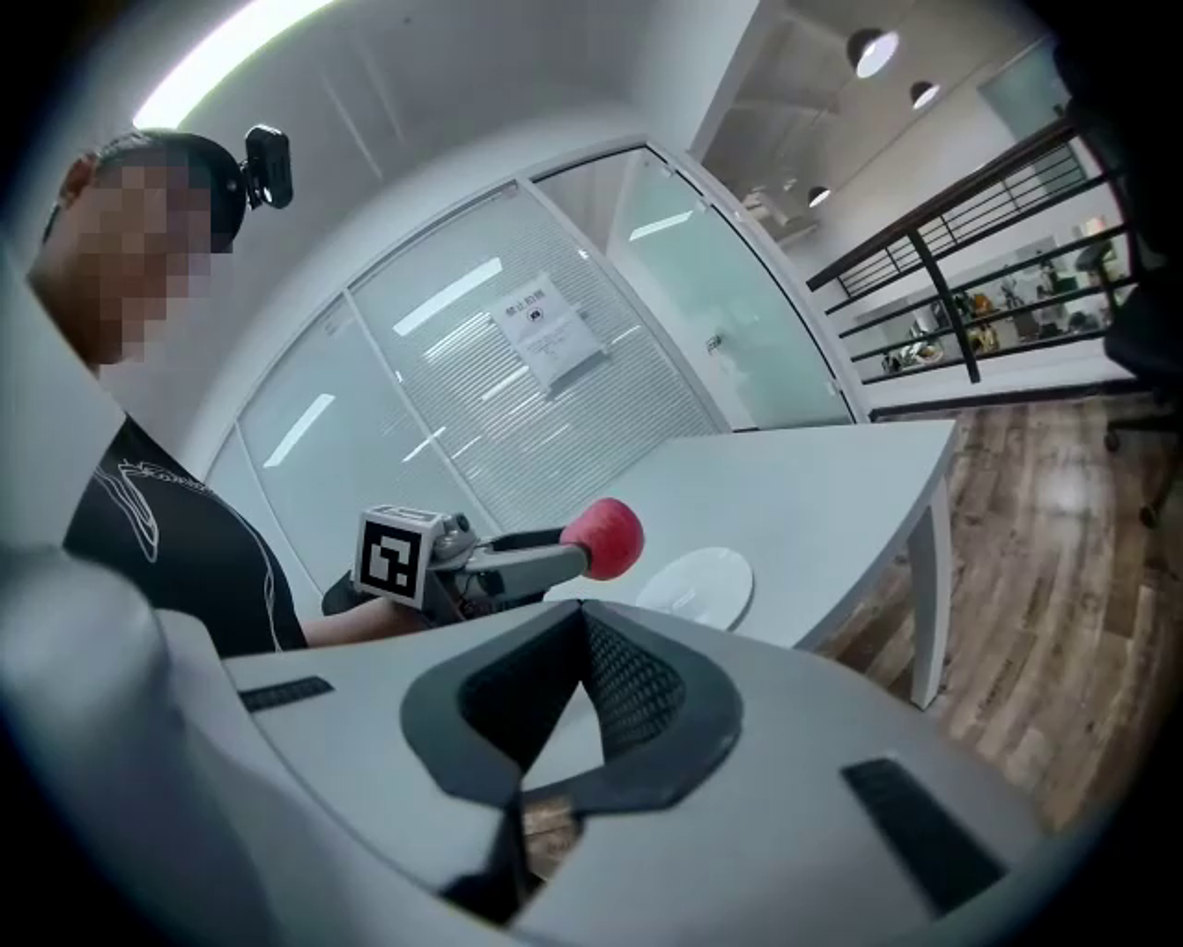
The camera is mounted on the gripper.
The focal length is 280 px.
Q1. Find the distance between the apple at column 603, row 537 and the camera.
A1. 22.4 cm.

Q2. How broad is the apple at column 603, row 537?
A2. 5.4 cm.

